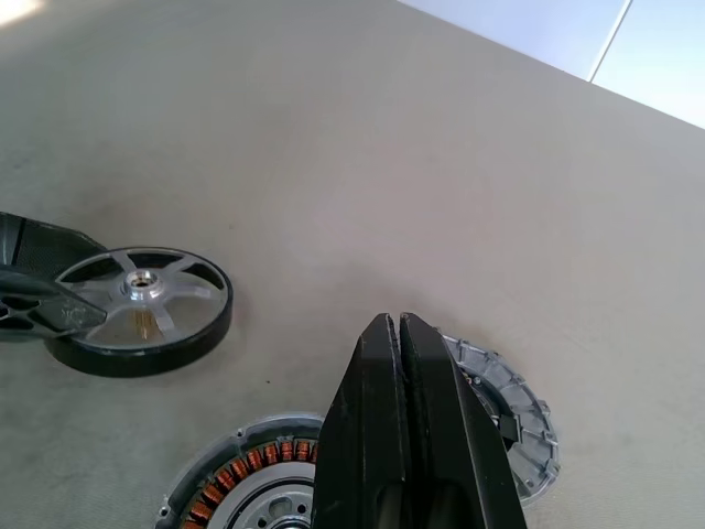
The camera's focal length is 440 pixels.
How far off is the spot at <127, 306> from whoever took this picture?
208 millimetres.
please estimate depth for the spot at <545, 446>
190 millimetres.
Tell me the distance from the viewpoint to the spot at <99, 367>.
190 millimetres.
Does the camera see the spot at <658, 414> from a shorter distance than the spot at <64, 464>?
No.
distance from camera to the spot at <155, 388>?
196 millimetres.
